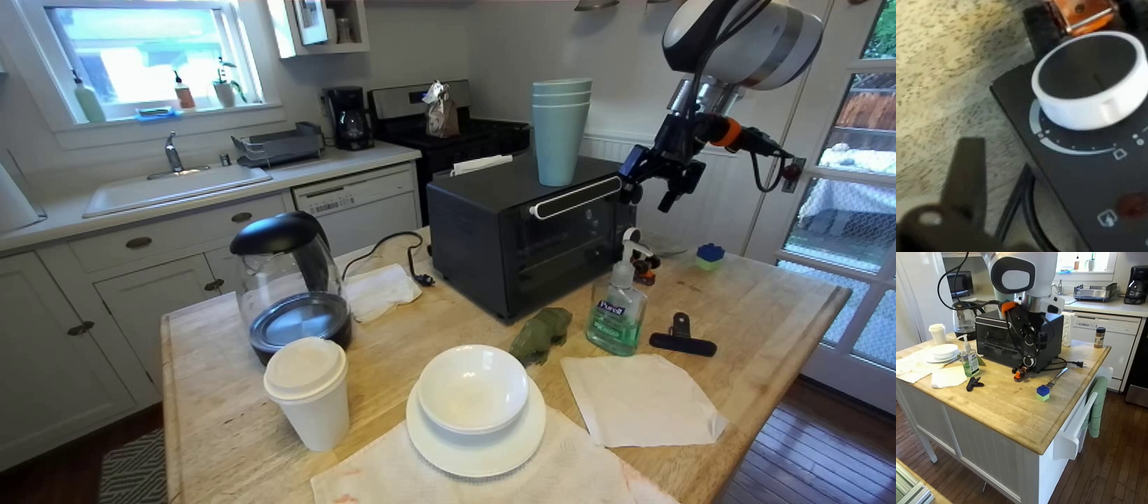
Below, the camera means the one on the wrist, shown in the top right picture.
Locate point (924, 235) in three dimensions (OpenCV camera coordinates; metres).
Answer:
(-0.018, 0.020, 0.112)

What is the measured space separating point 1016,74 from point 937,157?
66 mm

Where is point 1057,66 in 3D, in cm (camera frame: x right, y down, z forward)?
(1.3, -2.2, 21.9)

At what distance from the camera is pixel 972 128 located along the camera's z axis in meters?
0.291

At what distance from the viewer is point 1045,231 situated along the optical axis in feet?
1.059

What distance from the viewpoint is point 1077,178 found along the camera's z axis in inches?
7.91

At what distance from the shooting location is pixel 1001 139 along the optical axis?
29.9 centimetres

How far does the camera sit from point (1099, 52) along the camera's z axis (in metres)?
0.216

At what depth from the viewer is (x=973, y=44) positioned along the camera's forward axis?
0.272 metres

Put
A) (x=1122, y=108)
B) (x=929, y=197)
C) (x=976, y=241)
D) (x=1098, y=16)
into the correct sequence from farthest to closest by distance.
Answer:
(x=929, y=197) > (x=1098, y=16) > (x=1122, y=108) > (x=976, y=241)

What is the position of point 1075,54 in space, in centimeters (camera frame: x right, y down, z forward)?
(2.0, -2.7, 22.0)

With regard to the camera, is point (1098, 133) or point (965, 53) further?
point (965, 53)

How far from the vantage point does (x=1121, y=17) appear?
25.0 centimetres

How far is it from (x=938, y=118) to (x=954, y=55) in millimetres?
33

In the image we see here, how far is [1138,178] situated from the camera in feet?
0.628

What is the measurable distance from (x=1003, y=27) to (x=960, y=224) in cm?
16.9

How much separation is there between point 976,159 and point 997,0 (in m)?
0.139

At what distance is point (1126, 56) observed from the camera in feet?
0.682

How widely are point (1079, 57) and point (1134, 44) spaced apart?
0.021 meters

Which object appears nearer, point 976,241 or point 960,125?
point 976,241

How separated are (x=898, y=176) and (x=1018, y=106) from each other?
0.085 m

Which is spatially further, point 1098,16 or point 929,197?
point 929,197

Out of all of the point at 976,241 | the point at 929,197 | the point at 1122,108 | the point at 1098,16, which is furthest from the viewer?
the point at 929,197
